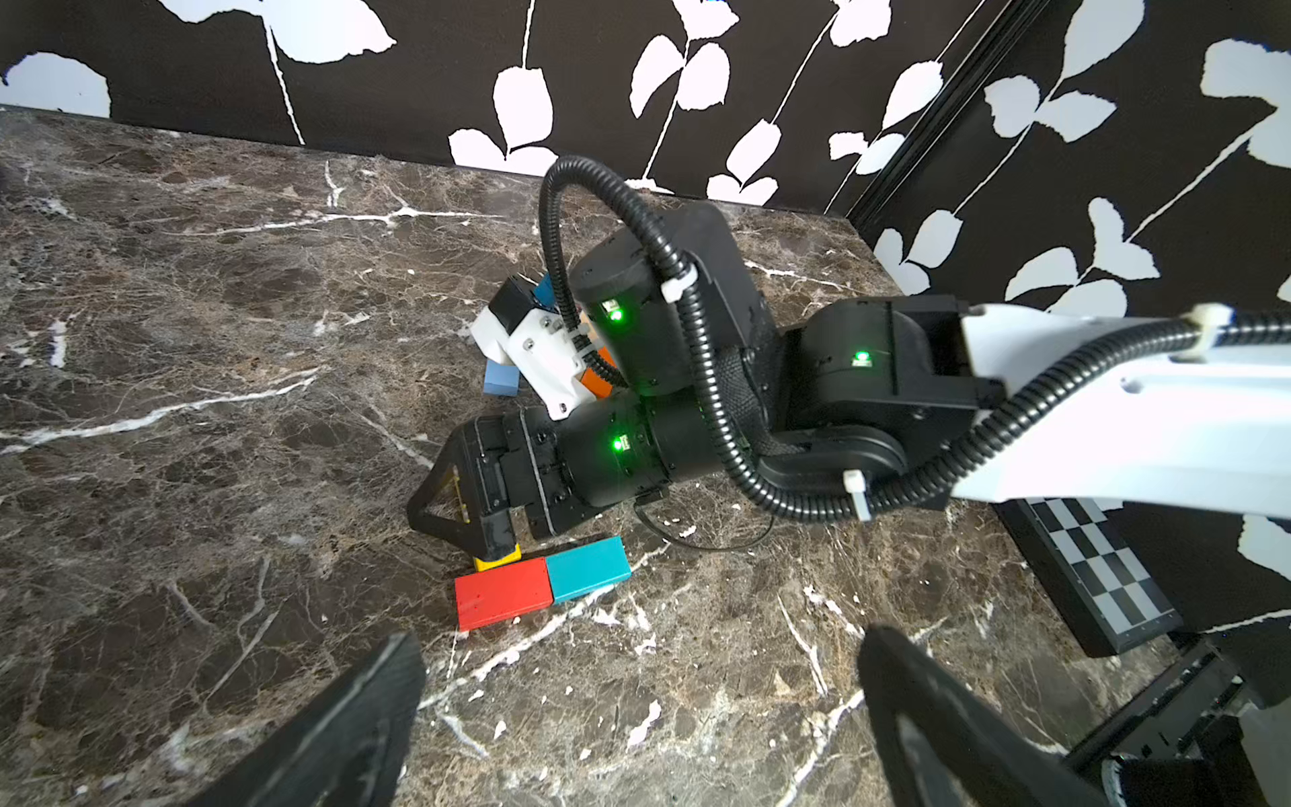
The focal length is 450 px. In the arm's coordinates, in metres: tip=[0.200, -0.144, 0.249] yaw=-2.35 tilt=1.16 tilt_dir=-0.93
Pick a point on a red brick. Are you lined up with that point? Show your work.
Red brick: at (503, 592)
Spot straight below the gripper: (504, 729)
Gap right in the picture: about -0.014 m
Gap up in the picture: about 0.069 m
Picture right, in the arm's axes = (cos(yaw), sin(yaw)) = (cos(-2.35), sin(-2.35)) = (-0.703, -0.711)
Picture up, in the arm's axes = (-sin(yaw), cos(yaw)) = (0.711, -0.703)
Move = gap right * picture right + gap up * picture up = -0.014 * (-0.703, -0.711) + 0.069 * (0.711, -0.703) = (0.059, -0.039) m
Target = tip + move = (0.200, -0.144) + (0.059, -0.039) = (0.259, -0.183) m
Length of the move = sqrt(0.059^2 + (-0.039)^2) = 0.071 m
Lined up (within 0.02 m)? 0.071 >= 0.02, so no
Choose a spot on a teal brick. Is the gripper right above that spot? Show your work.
Teal brick: at (589, 567)
Spot straight below the gripper: (504, 729)
Gap right in the picture: about 0.043 m
Gap up in the picture: about 0.090 m
Picture right, in the arm's axes = (cos(yaw), sin(yaw)) = (cos(-2.35), sin(-2.35)) = (-0.703, -0.711)
Picture up, in the arm's axes = (-sin(yaw), cos(yaw)) = (0.711, -0.703)
Move = gap right * picture right + gap up * picture up = 0.043 * (-0.703, -0.711) + 0.090 * (0.711, -0.703) = (0.034, -0.094) m
Target = tip + move = (0.200, -0.144) + (0.034, -0.094) = (0.234, -0.238) m
Length of the move = sqrt(0.034^2 + (-0.094)^2) = 0.100 m
Lined up (within 0.02 m)? 0.100 >= 0.02, so no
